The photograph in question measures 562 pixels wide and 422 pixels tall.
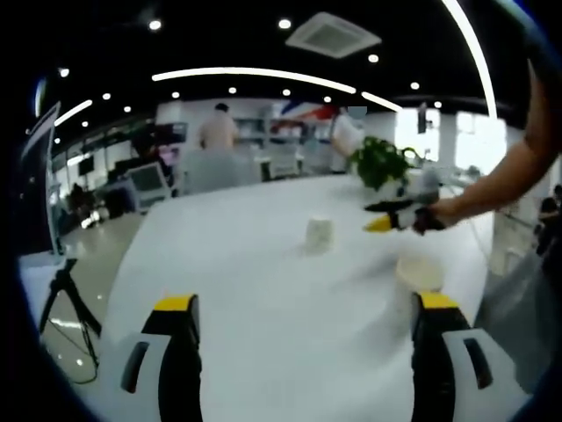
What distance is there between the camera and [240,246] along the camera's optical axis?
1.502 ft

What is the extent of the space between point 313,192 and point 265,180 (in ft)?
6.919

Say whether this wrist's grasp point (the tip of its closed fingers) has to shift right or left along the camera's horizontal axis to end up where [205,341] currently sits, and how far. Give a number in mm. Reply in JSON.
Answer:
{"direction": "left", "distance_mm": 135}

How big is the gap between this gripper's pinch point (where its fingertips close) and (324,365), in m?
0.154

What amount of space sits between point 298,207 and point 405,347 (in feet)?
2.026

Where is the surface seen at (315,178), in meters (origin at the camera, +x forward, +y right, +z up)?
(1.331, 0.114, 0.276)

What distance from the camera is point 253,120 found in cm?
465.8

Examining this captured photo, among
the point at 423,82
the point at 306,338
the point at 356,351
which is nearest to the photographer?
the point at 356,351

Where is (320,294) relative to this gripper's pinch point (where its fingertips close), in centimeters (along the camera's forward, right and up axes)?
(18.5, 4.0, -8.6)

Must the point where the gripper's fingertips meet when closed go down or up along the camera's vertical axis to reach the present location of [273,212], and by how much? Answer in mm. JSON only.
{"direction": "up", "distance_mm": 65}

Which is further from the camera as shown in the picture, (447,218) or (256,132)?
(256,132)

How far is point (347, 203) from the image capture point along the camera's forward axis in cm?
78.8

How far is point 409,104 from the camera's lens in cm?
440.0

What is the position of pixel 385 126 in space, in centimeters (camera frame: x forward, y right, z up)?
(548.0, 296.0, 313.0)

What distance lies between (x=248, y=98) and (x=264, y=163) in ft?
10.170

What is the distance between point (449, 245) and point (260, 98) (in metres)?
5.637

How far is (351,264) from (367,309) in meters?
0.134

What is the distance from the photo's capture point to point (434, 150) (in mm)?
4210

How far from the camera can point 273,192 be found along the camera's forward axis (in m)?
0.959

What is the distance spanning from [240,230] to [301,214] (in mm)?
230

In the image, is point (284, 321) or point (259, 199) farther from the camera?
point (259, 199)

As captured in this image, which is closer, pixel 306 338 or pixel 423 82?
pixel 306 338

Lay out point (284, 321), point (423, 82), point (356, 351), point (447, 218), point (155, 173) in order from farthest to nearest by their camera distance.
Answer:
point (423, 82), point (155, 173), point (447, 218), point (284, 321), point (356, 351)

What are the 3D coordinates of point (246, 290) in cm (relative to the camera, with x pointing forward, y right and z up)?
(31.4, -9.8, -13.5)

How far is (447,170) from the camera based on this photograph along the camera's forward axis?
385.9 cm

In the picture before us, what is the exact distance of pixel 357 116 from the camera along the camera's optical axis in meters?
1.505

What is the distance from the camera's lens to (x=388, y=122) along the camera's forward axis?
5314 mm
